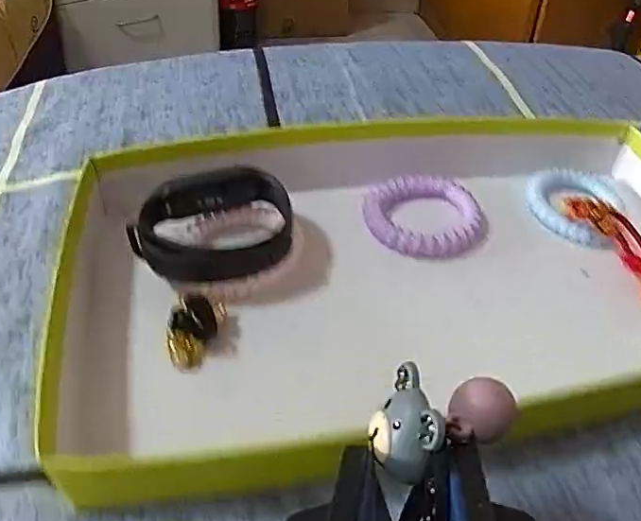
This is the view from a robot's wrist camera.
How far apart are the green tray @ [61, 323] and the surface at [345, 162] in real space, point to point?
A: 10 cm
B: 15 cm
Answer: B
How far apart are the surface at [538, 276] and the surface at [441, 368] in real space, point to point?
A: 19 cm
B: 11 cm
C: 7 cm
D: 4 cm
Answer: C
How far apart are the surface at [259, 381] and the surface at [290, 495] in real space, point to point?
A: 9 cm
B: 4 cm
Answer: B
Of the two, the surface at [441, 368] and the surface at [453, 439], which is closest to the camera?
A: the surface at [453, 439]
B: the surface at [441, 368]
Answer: A
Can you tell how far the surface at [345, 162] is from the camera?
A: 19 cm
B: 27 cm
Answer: B
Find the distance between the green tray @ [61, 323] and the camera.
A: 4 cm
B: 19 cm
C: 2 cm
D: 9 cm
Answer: B
